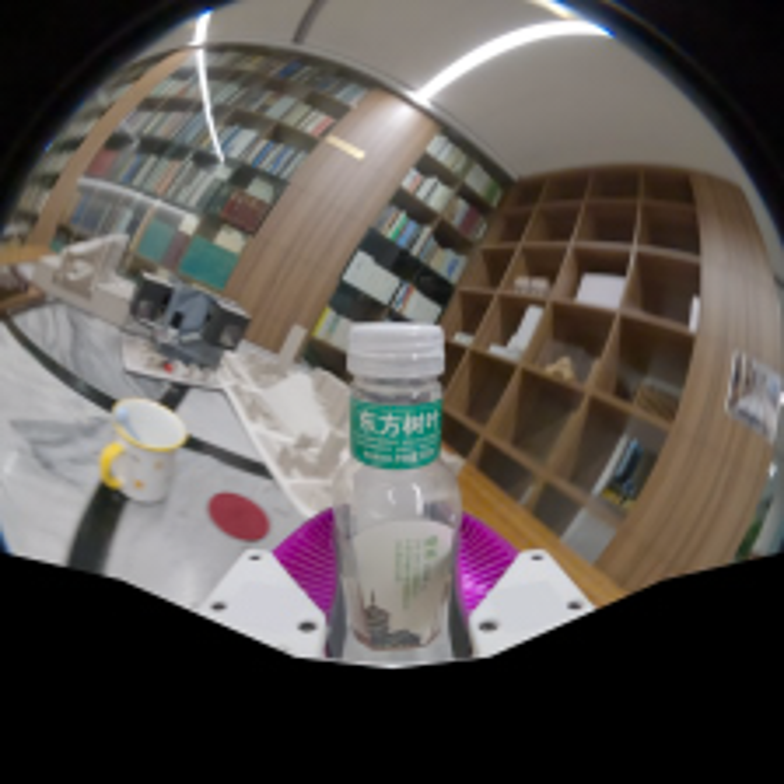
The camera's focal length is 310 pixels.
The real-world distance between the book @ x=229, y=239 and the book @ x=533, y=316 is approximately 231 cm.
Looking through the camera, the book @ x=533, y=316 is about 181 cm away.
